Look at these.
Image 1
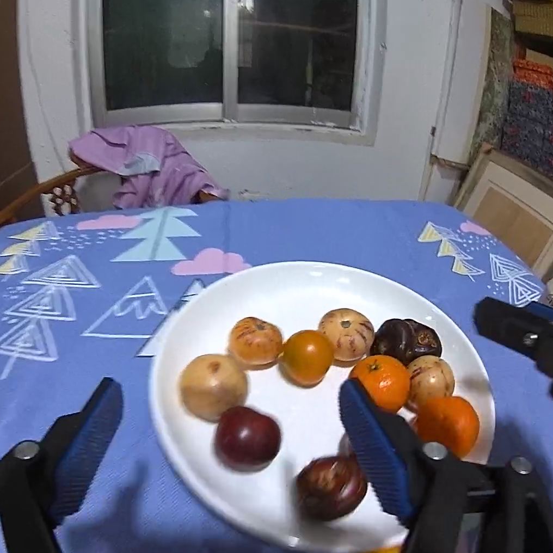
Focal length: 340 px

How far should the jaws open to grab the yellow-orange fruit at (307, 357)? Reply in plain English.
That'd be about 3.7 centimetres.
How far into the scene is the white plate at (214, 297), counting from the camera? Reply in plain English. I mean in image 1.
It's 28.0 centimetres away.
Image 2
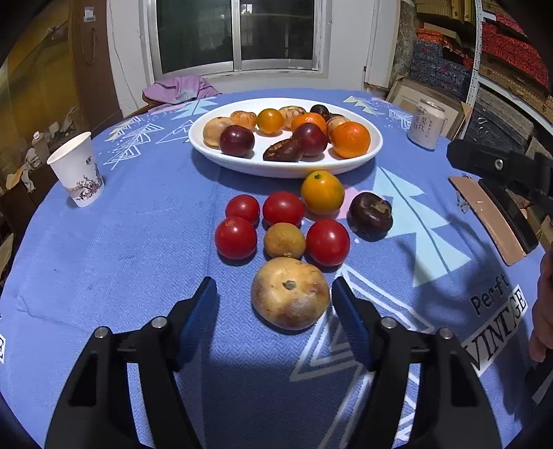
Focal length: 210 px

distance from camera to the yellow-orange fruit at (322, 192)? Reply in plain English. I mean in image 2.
About 16.0 centimetres.
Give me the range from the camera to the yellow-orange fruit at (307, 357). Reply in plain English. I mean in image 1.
Depth: 22.4 centimetres.
